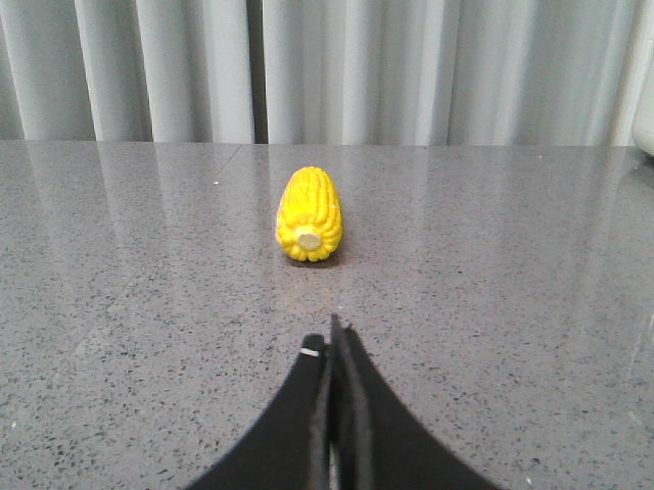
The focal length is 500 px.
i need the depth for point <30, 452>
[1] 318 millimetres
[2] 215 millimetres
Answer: 2
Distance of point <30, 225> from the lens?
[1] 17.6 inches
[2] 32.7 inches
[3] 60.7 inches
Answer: 1
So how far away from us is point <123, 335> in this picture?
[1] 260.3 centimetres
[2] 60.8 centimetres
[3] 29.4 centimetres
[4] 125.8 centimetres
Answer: 3
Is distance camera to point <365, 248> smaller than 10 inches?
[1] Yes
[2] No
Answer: 2
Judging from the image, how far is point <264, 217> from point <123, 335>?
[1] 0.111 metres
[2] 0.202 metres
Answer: 2
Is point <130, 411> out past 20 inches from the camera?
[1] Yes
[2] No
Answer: 2
